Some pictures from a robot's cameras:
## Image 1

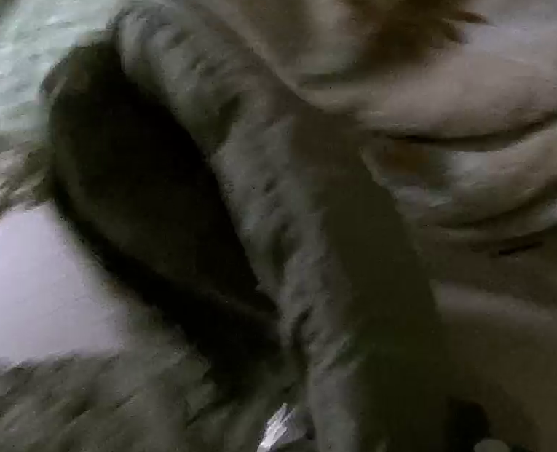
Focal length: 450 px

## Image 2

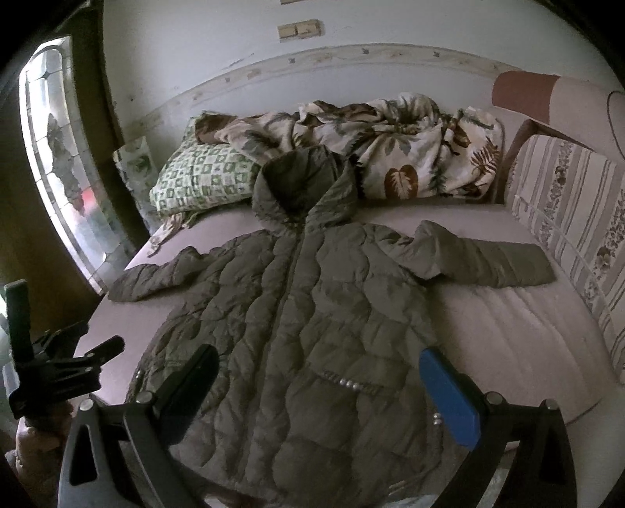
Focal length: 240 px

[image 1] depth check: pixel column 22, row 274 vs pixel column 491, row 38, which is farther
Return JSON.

{"value": "pixel column 22, row 274"}

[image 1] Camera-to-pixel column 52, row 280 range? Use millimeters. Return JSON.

{"value_mm": 417}

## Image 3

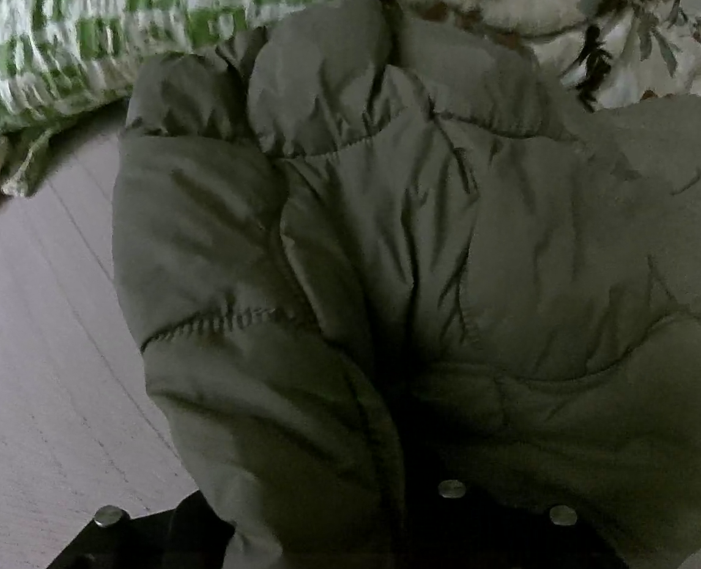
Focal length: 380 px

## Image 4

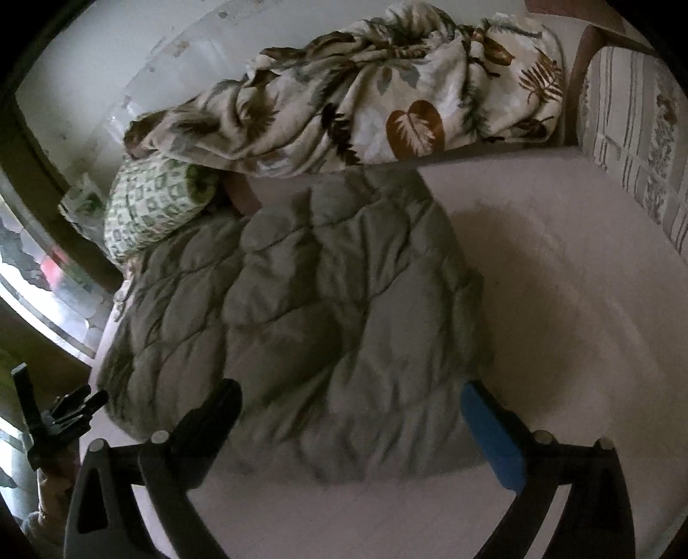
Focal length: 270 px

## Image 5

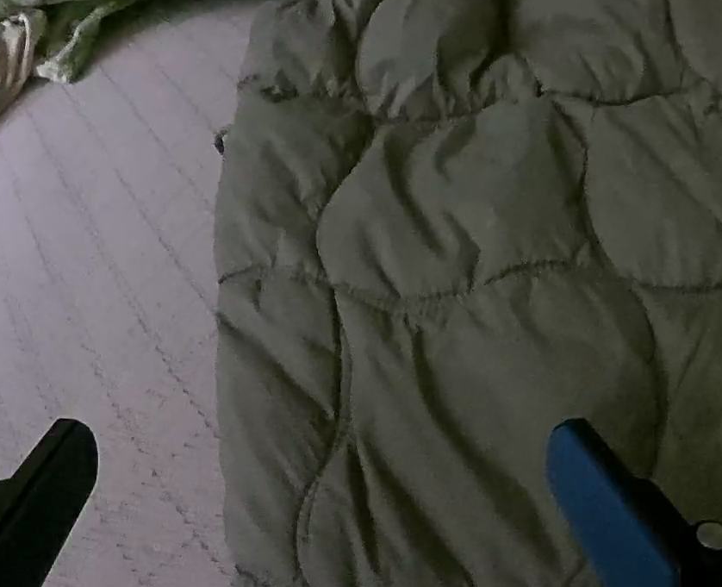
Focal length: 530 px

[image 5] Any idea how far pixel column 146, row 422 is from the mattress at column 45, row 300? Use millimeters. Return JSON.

{"value_mm": 105}

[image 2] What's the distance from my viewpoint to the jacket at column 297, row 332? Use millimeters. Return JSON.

{"value_mm": 371}

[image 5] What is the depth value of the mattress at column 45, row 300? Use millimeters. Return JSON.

{"value_mm": 268}

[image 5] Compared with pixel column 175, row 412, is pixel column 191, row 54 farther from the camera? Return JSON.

{"value": true}

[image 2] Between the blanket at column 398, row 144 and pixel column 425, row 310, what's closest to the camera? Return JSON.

{"value": "pixel column 425, row 310"}

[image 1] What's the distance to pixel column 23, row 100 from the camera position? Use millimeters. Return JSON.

{"value_mm": 407}

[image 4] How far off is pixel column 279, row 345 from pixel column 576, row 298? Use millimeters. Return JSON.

{"value_mm": 312}

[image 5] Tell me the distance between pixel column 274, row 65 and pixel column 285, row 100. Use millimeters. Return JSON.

{"value_mm": 23}

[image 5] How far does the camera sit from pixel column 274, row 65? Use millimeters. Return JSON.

{"value_mm": 218}

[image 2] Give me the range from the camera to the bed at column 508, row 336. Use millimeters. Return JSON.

{"value_mm": 316}

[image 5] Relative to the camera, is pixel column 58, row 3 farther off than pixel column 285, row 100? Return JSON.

{"value": true}

